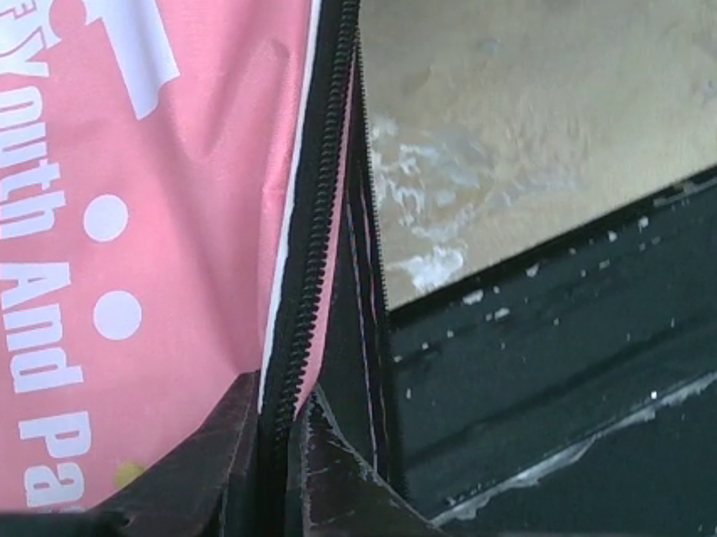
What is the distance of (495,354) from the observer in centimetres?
22.2

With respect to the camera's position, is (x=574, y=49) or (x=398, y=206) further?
(x=574, y=49)

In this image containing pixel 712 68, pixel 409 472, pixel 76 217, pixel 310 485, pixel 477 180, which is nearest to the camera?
pixel 310 485

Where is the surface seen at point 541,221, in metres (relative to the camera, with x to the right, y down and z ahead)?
(0.064, -0.016, 0.236)

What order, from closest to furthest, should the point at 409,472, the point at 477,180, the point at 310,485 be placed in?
1. the point at 310,485
2. the point at 409,472
3. the point at 477,180

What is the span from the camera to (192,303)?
0.169 meters

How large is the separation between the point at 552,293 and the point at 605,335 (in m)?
0.024

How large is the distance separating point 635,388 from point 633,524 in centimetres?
4.6

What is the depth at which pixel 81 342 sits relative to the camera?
17.2cm

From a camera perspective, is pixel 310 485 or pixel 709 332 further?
pixel 709 332

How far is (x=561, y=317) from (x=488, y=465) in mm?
57

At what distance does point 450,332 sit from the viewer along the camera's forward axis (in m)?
0.220

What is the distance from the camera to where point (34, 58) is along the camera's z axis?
0.183 meters

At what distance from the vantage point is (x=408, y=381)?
214mm

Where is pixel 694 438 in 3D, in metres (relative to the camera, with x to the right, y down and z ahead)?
(0.118, 0.060, 0.235)

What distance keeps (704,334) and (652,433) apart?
0.137 feet

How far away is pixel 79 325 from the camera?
173mm

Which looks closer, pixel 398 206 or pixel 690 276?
pixel 398 206

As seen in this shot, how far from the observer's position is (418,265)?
0.731 feet

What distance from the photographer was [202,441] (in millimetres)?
98

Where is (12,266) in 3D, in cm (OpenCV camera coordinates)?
(-9.7, -0.1, 17.7)

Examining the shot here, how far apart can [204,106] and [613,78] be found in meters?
0.156

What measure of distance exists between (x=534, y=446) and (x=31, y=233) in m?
0.171
